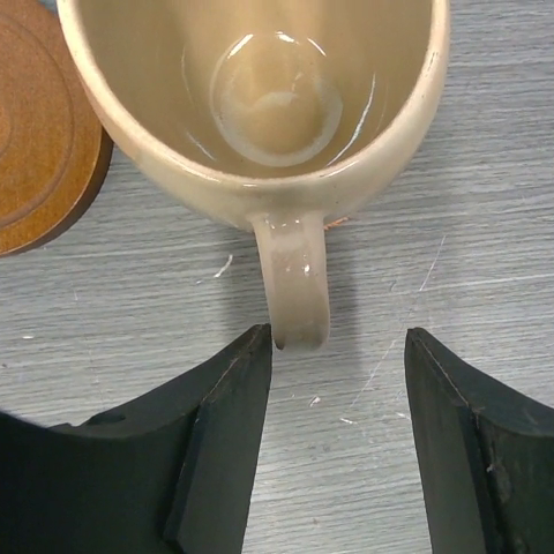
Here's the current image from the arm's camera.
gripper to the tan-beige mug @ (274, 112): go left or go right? left
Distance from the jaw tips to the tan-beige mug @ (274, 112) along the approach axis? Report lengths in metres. 0.089
